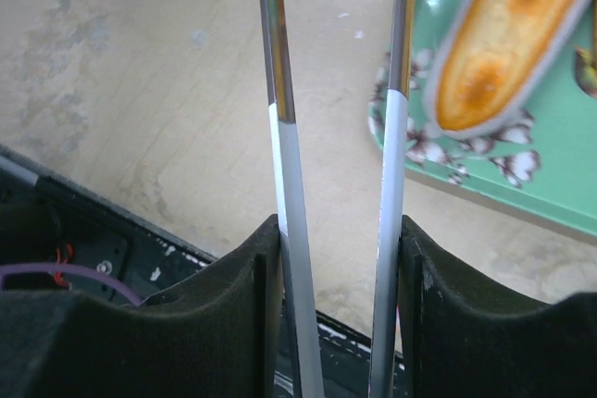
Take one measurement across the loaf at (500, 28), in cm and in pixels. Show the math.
Actual span ~ 7.0 cm
Endpoints: (460, 6), (553, 58)
Apparent span = sqrt((553 - 460)**2 + (58 - 6)**2) = 107 px
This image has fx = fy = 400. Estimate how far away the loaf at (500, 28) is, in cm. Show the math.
Distance from the camera = focal length * actual span / apparent span = 400 * 7.0 / 107 = 26.2 cm
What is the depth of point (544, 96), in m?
0.294
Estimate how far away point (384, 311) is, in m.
0.125
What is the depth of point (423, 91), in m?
0.315
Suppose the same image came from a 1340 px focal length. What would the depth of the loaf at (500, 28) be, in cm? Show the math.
Distance from the camera = focal length * actual span / apparent span = 1340 * 7.0 / 107 = 87.7 cm
